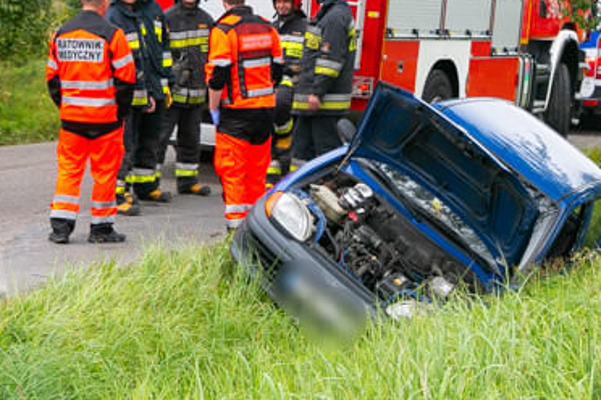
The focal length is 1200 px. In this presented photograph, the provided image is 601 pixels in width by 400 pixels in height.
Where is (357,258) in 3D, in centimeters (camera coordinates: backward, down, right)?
(-602, 30, 29)

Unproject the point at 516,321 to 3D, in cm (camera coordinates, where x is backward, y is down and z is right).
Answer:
(-490, 50, 88)

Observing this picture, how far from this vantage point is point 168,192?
10.4 meters

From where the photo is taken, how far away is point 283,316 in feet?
19.8

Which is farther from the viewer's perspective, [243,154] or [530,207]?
[243,154]

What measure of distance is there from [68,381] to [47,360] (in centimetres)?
13

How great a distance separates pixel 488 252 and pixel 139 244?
9.59 feet

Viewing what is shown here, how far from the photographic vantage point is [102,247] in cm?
809

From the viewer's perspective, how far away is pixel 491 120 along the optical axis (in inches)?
280

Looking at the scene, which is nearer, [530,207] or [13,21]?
[530,207]

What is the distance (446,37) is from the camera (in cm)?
1215

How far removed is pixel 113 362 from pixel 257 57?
3847 mm

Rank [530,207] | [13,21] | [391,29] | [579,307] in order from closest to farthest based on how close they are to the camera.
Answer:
[579,307] < [530,207] < [391,29] < [13,21]

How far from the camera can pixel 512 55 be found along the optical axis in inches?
559

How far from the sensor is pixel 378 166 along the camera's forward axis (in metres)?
6.68

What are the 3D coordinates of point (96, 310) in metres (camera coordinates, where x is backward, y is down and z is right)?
(-5.81, 0.54, -0.99)

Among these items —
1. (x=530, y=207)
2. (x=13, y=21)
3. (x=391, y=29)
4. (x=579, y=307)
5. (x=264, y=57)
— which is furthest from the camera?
(x=13, y=21)

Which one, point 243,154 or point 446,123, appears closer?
point 446,123

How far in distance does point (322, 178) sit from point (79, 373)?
2.17 m

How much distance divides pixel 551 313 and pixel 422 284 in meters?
0.81

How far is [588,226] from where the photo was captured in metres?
6.58

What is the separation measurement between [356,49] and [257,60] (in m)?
1.71

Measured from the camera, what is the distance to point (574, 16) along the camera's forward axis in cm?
838
